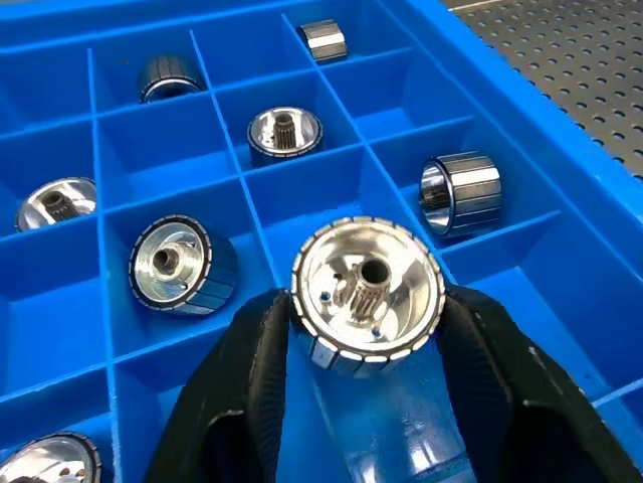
Next: the spot at pixel [235, 348] or the spot at pixel [58, 66], which is closer to the camera?
spot at pixel [235, 348]
Point to a metal roller, then give the depth in cm.
[368, 288], 10.0 centimeters
Checking: how far is the spot at pixel [123, 417] from my camera right now, in cm? Digits only.
10.4
